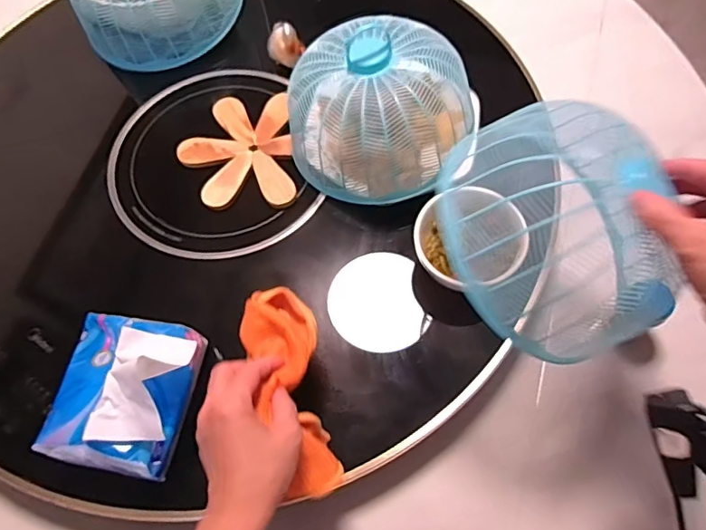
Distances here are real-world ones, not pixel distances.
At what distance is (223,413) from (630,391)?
1.433 feet

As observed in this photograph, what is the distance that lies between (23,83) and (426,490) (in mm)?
702

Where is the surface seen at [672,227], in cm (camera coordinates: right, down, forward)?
(20.5, -2.3, 32.8)

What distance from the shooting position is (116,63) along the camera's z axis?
721 mm

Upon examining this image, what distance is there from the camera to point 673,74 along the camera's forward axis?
743 millimetres

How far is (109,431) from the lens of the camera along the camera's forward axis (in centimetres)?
44.5

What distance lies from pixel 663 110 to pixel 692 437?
1.754ft

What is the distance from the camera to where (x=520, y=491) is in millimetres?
520

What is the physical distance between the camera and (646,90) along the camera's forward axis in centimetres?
73.5

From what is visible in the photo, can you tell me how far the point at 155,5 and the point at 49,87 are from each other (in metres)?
0.193

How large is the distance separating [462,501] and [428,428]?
0.326 feet

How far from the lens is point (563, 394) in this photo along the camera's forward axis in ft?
1.752

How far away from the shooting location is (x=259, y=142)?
64.6 cm

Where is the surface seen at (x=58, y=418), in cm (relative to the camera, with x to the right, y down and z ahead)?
(-26.1, 13.7, 47.8)

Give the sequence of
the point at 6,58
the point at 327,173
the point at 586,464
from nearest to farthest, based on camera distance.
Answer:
the point at 586,464
the point at 327,173
the point at 6,58

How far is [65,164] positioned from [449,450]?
2.060 feet

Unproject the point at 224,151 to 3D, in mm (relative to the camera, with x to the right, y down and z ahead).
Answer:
(-151, -133, 643)

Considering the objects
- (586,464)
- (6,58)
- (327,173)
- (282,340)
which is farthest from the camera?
(6,58)

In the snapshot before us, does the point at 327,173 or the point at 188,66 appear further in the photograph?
the point at 188,66

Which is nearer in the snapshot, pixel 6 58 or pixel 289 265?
pixel 289 265

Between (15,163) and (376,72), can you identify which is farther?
(15,163)

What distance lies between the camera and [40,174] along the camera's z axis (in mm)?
733

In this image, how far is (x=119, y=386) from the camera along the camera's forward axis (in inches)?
17.93
